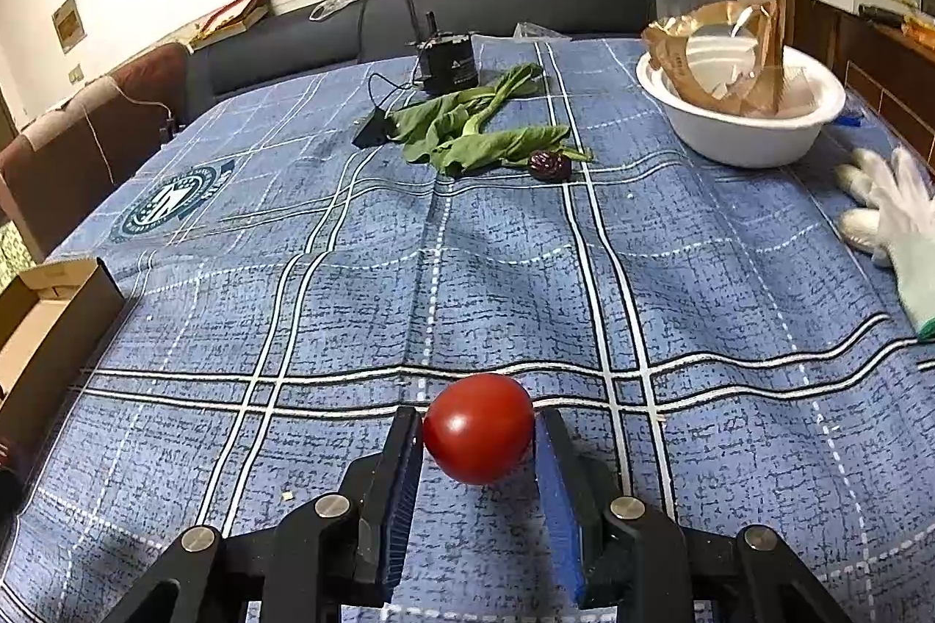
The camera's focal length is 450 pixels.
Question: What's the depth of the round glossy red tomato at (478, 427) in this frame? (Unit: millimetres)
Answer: Around 111 mm.

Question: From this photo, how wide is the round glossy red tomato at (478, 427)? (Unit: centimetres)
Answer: Around 3 cm.

